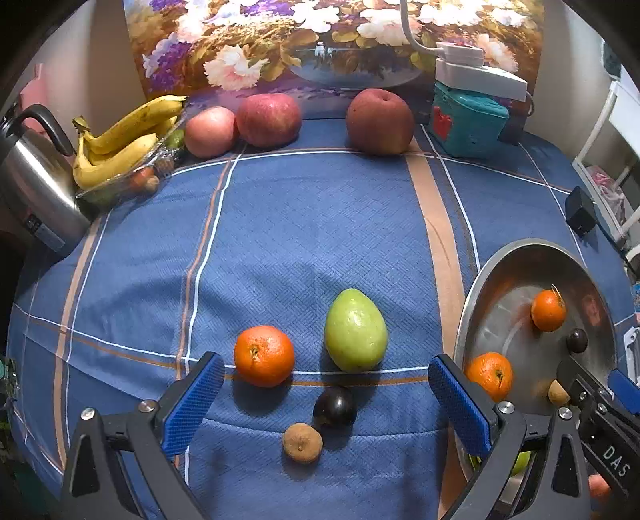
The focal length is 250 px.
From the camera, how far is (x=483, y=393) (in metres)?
0.072

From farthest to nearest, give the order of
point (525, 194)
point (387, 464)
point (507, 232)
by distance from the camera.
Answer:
point (525, 194) → point (507, 232) → point (387, 464)

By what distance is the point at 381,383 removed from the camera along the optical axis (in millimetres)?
152

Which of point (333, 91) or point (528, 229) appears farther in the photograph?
point (333, 91)

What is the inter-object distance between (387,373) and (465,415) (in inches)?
3.34

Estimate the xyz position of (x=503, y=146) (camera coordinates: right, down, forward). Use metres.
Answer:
(0.280, -0.210, 0.261)

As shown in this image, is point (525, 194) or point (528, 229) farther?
point (525, 194)

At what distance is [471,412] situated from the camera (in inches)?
2.60

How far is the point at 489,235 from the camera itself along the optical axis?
0.620 ft

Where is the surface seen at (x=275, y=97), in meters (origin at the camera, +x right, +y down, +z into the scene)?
(-0.055, -0.209, 0.217)

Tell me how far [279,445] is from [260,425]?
1.9 centimetres

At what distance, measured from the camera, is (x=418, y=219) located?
198 millimetres

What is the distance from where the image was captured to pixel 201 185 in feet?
0.780

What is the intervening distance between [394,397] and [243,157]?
28.4cm

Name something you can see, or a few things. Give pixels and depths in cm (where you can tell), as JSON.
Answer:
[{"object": "dark plum", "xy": [334, 406], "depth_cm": 12.9}, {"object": "small brown fruit", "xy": [303, 442], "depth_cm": 12.2}, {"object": "green fruit", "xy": [355, 329], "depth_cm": 13.5}, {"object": "kettle", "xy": [35, 184]}, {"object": "teal box", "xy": [465, 120], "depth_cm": 19.3}]

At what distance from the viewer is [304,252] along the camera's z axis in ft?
0.627

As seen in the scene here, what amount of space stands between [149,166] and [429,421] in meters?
0.366

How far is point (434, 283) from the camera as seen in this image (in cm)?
17.4
